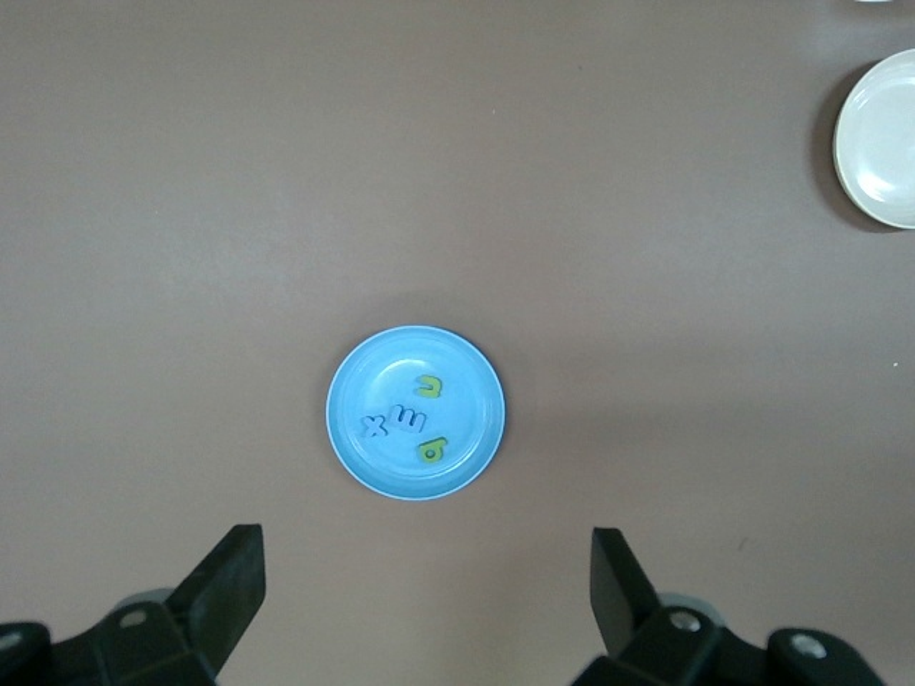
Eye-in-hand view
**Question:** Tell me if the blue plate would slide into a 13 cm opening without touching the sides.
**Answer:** no

